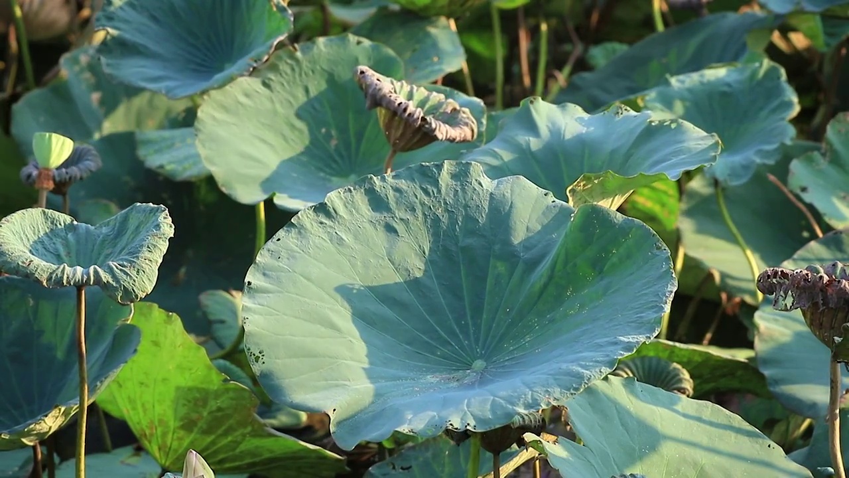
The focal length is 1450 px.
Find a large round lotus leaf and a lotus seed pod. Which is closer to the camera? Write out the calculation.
Large round lotus leaf: at (446, 300), depth ≈ 156.6 cm
Lotus seed pod: at (657, 374), depth ≈ 173.5 cm
Compare the depths: 156.6 < 173.5
Closer to the camera: large round lotus leaf
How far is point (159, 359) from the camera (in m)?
1.685
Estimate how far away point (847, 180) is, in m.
2.087
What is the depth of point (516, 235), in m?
1.587
